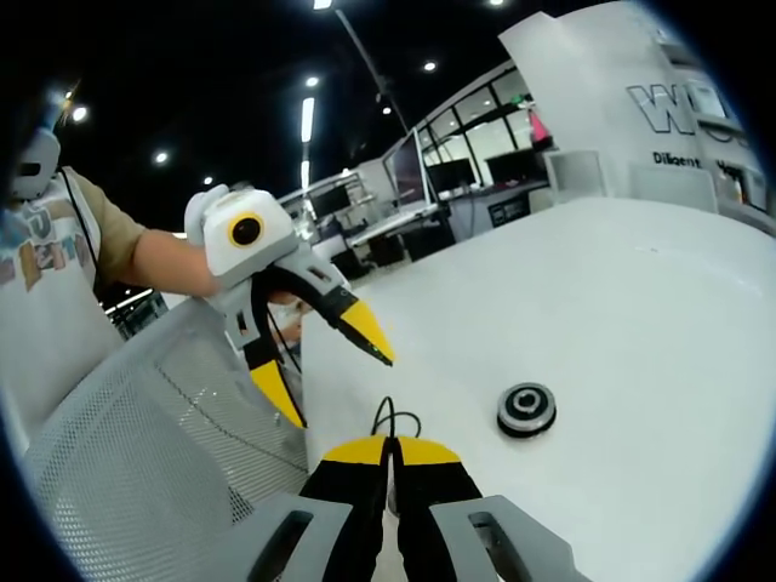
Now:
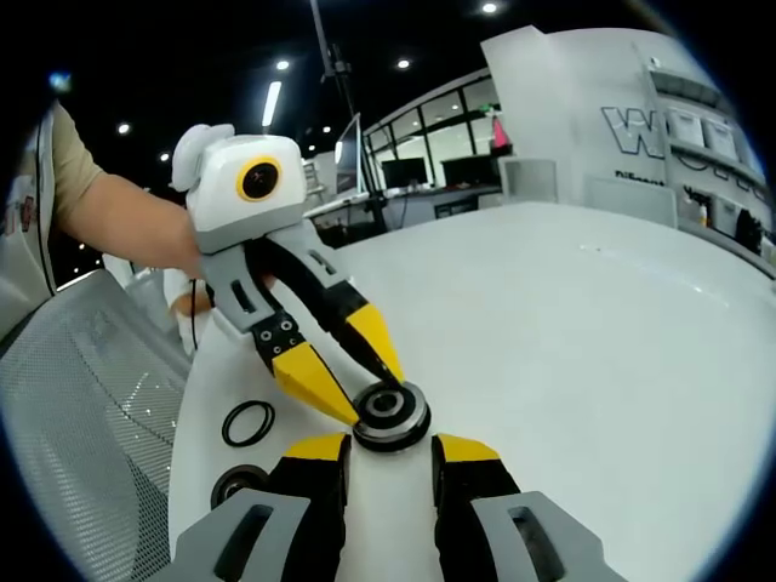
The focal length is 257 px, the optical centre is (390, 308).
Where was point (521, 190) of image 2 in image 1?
[570, 185]
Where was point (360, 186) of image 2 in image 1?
[428, 197]
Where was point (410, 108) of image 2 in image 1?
[444, 108]
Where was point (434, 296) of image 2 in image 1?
[529, 307]
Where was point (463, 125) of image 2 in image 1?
[500, 120]
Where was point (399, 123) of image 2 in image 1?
[436, 124]
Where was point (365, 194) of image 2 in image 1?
[434, 206]
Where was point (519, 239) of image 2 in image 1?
[584, 243]
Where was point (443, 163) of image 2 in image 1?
[487, 161]
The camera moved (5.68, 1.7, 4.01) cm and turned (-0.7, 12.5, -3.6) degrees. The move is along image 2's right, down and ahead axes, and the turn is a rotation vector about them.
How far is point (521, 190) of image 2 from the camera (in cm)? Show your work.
Same point in image 1: (570, 185)
Lens distortion: too large to triangulate
Depth ≈ 144.4 cm
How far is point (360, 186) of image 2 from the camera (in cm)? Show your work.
Same point in image 1: (428, 197)
Lens distortion: too large to triangulate
Depth ≈ 60.0 cm
